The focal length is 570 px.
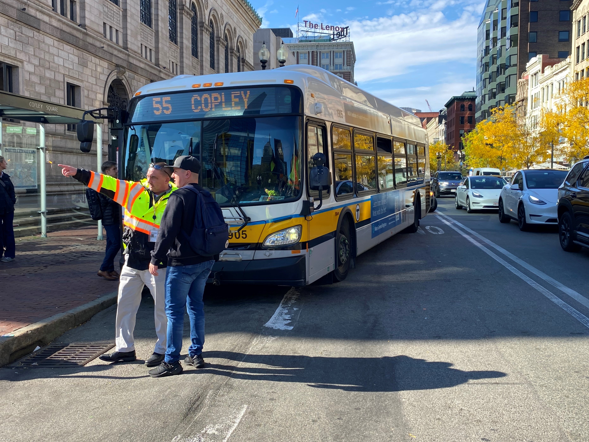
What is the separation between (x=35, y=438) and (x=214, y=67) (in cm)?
3728

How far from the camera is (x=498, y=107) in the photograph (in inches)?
2911

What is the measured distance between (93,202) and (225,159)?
2691mm

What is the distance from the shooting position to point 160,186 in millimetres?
4767

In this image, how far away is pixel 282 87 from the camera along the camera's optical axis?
6903 mm

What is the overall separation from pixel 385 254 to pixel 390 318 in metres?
5.00

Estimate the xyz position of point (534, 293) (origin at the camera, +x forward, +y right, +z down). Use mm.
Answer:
(7485, 3159, 958)

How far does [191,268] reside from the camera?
4596 mm

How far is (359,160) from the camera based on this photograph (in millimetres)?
9273

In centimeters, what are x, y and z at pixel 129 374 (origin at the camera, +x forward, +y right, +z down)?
(478, -137, 127)

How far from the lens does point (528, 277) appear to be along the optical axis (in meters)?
8.63

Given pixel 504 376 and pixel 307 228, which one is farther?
pixel 307 228

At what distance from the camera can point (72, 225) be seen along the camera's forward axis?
53.6ft

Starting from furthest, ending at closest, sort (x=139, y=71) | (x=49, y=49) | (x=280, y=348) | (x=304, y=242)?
1. (x=139, y=71)
2. (x=49, y=49)
3. (x=304, y=242)
4. (x=280, y=348)

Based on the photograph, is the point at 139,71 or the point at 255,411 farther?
the point at 139,71

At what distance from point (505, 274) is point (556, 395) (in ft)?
16.8

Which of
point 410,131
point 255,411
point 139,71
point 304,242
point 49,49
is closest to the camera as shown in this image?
point 255,411

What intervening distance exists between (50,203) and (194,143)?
10311 millimetres

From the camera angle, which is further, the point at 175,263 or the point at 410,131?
the point at 410,131

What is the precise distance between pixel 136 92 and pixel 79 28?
613 inches

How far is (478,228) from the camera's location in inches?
649

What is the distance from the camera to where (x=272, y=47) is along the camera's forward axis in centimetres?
5783

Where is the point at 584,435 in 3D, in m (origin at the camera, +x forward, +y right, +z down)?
(3.44, 1.75, 1.29)
